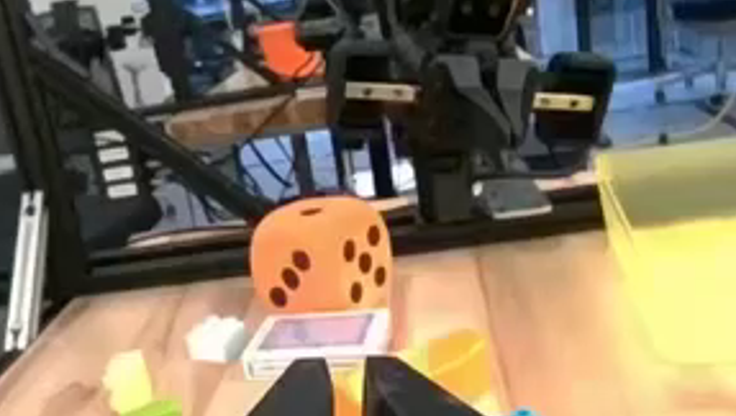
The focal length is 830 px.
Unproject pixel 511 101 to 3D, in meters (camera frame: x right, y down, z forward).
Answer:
(0.089, -0.067, 0.546)

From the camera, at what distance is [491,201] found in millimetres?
764

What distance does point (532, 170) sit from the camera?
82.8 cm

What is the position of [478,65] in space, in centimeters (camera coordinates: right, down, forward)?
(7.0, -9.2, 55.9)

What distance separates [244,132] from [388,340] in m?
1.317

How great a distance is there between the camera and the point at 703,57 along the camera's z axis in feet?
15.155

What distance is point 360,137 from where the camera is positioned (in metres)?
0.576

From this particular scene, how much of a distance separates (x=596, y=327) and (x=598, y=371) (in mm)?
61

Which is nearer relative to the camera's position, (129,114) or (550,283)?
(550,283)

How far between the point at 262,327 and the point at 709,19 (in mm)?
4485

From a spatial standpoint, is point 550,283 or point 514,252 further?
point 514,252

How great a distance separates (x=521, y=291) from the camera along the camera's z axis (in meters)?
0.633

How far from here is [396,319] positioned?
0.618m

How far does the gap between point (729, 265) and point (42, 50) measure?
574 mm

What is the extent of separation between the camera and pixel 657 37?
4586 millimetres

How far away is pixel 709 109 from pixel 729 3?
592 millimetres

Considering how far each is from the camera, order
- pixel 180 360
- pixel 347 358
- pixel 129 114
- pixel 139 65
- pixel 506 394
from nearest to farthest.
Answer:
1. pixel 506 394
2. pixel 347 358
3. pixel 180 360
4. pixel 129 114
5. pixel 139 65

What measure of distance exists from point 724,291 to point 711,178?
10.13 inches

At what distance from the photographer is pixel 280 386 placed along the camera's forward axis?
0.094m

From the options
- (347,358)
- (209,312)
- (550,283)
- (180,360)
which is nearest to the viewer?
(347,358)

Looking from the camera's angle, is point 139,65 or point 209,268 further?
point 139,65

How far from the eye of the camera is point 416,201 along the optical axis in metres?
0.795

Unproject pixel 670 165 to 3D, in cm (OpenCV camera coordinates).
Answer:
(24.2, -3.3, 70.3)
